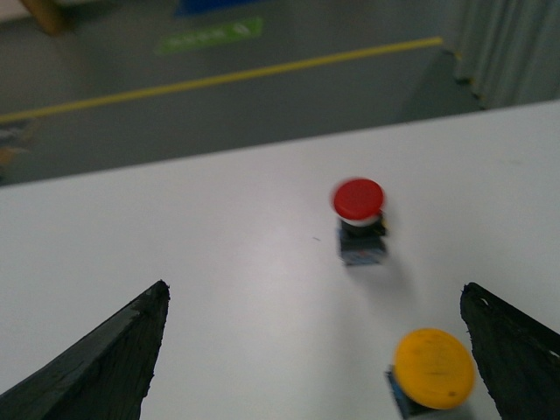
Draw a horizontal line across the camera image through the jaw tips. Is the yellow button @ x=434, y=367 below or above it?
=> below
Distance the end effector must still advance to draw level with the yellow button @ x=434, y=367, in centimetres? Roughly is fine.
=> about 4cm
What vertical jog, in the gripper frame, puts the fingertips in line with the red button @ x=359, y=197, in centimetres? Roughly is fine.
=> 6cm down
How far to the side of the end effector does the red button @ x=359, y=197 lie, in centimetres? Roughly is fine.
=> 5cm to the right
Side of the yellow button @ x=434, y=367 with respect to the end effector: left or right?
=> right
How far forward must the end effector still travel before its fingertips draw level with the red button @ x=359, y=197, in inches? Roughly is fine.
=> about 7in
